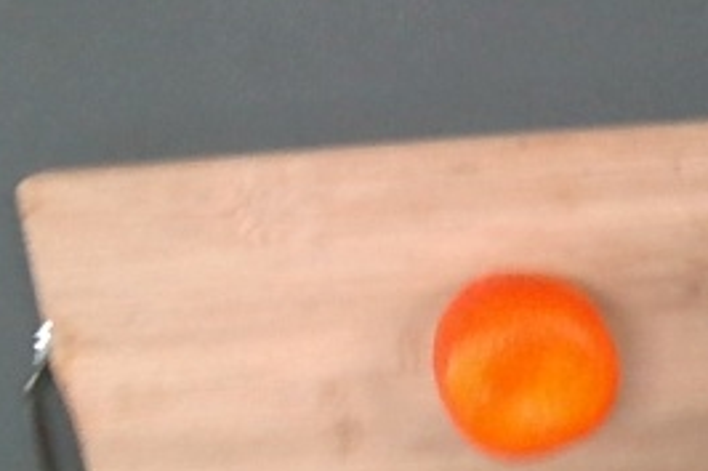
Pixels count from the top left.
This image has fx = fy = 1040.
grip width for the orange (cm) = 6.5
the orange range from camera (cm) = 36.9
